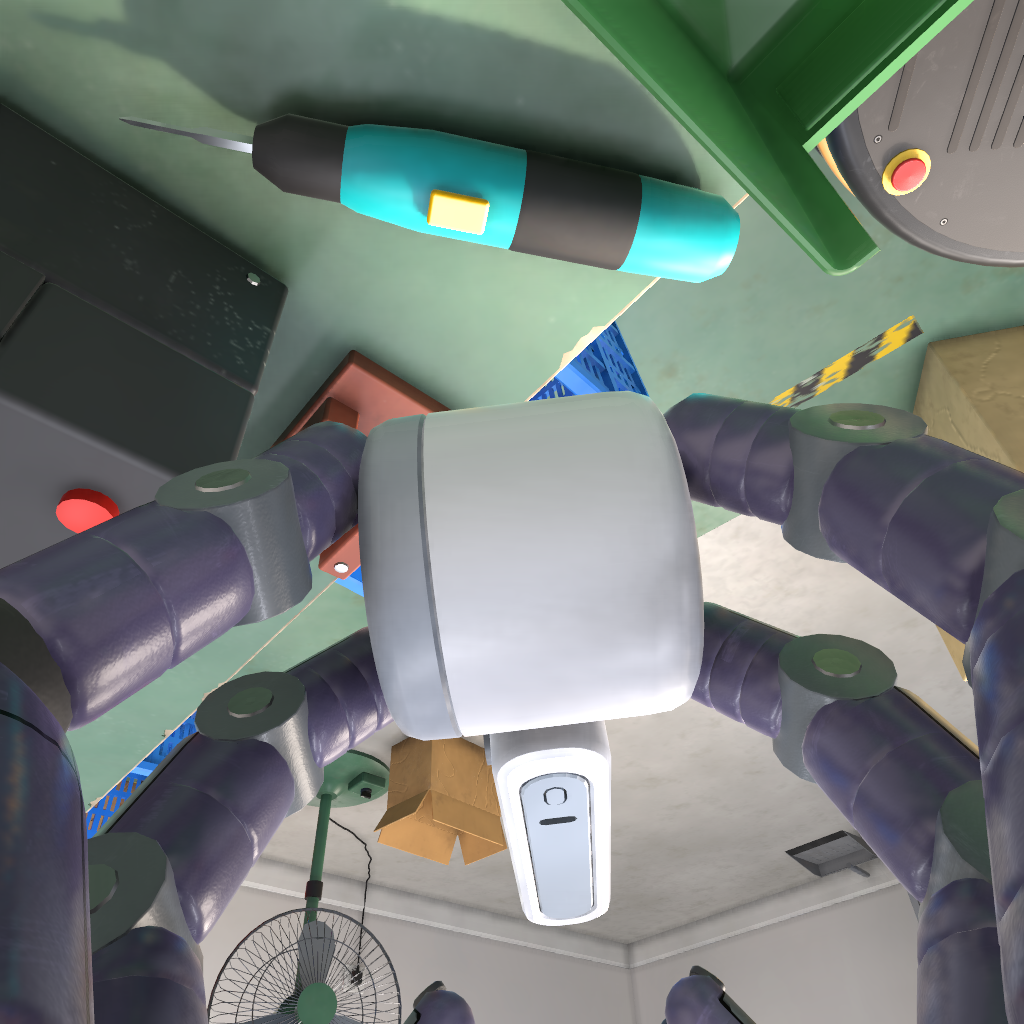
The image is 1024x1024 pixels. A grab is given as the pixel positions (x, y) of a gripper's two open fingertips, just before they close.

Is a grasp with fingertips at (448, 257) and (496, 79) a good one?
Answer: Yes

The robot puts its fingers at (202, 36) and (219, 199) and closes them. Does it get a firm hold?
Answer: No

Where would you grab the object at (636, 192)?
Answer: [[436, 241], [458, 93]]

